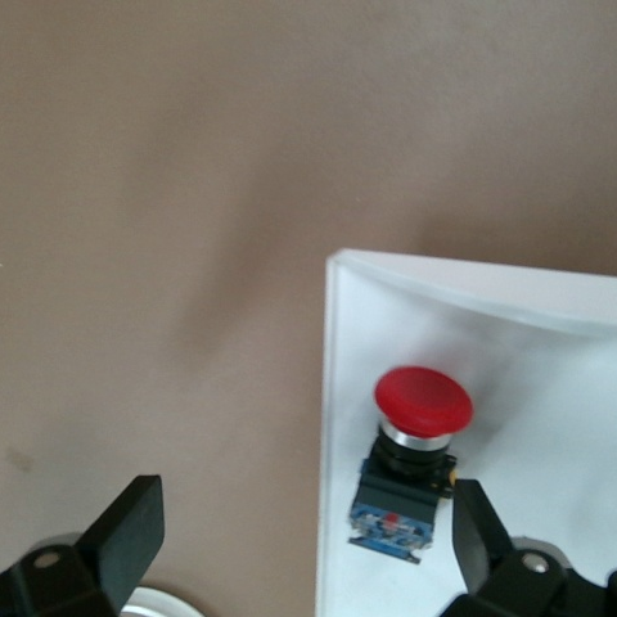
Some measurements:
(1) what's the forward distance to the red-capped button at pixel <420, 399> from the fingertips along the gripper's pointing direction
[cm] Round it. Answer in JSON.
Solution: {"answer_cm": 3}
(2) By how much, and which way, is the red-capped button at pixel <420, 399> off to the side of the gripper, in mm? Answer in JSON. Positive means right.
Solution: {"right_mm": 41}
